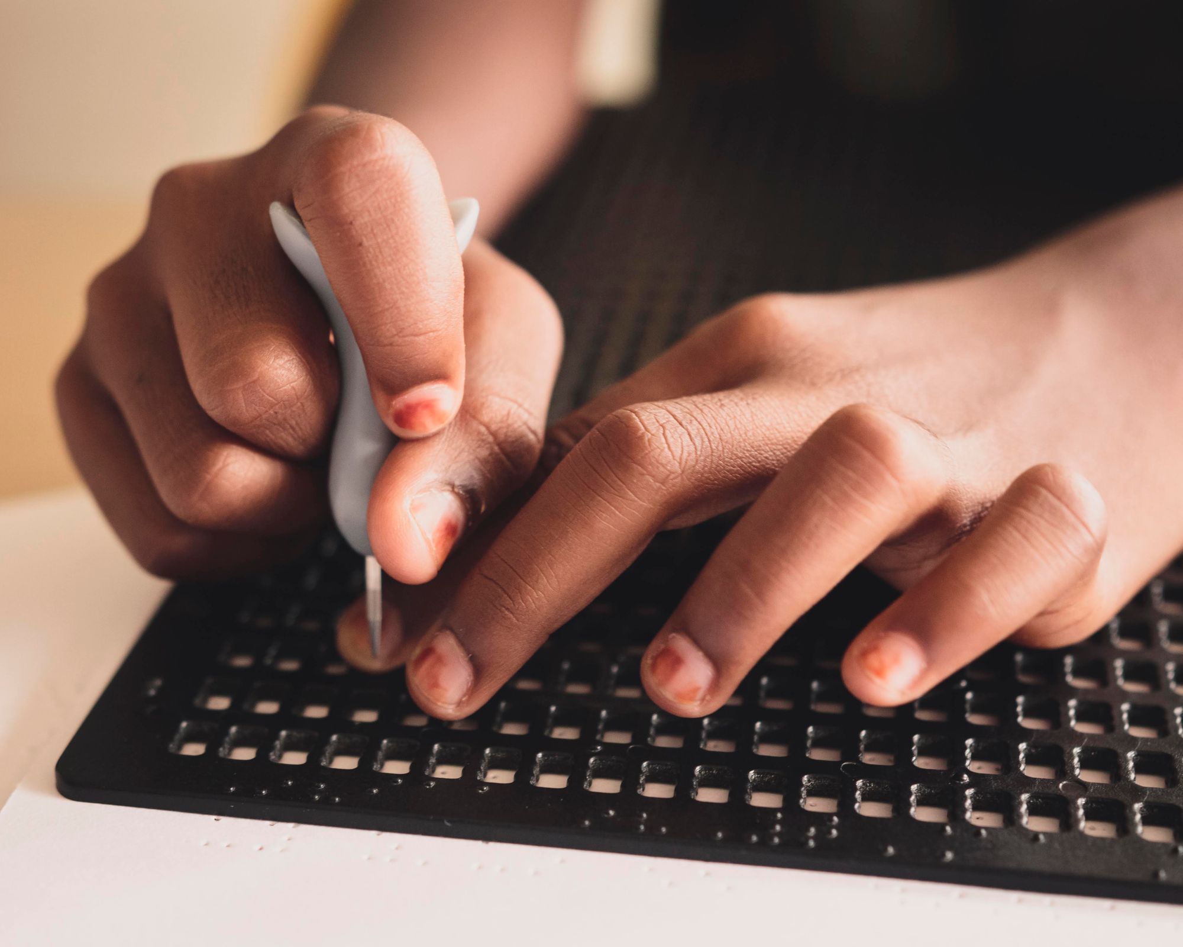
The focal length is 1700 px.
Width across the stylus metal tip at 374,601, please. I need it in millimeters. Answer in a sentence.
The width across the stylus metal tip at 374,601 works out to 2 millimeters.
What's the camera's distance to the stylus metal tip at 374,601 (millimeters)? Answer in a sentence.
From where the picture was taken, the stylus metal tip at 374,601 is about 203 millimeters away.
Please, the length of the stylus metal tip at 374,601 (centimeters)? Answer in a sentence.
The estimated length of the stylus metal tip at 374,601 is 1.2 centimeters.
